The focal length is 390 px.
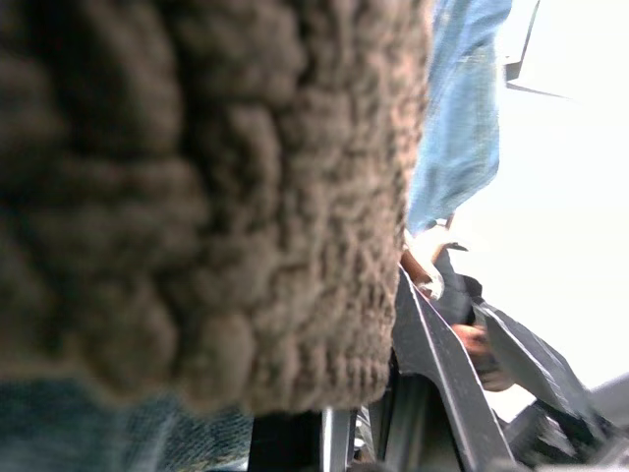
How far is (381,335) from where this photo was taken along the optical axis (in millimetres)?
62

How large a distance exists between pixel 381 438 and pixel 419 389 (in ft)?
0.044

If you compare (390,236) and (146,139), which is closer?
(146,139)

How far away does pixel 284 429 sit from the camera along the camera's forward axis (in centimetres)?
5.8

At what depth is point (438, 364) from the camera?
0.063 metres

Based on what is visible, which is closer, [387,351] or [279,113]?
[279,113]

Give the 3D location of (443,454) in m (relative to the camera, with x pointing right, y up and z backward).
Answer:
(0.020, -0.033, -0.058)

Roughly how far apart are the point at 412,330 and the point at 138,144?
0.171 ft

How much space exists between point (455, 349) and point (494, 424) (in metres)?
0.013

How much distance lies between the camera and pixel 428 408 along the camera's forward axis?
6.1 centimetres

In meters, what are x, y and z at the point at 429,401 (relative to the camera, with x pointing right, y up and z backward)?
(0.018, -0.026, -0.061)

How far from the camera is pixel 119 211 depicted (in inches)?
1.60

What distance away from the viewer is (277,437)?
58 mm

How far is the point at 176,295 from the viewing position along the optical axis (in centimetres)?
4.5

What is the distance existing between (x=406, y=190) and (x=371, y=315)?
0.021m

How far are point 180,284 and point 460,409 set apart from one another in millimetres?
46

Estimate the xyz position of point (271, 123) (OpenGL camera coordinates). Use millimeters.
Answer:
(-5, 12, -43)

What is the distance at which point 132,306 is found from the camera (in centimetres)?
4.3

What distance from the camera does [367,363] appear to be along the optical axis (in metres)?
0.061
